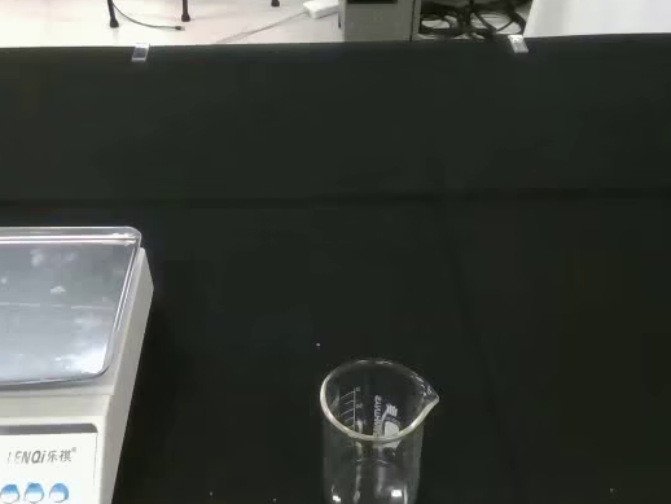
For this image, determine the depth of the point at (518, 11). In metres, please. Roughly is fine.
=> 2.42 m.
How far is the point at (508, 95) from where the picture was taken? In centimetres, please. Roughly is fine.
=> Close to 94 cm.
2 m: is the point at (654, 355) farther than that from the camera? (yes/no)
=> no
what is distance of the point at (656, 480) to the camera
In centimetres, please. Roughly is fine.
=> Approximately 57 cm.
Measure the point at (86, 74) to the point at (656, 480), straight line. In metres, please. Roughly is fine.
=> Close to 0.76 m.
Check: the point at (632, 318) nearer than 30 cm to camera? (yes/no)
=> no
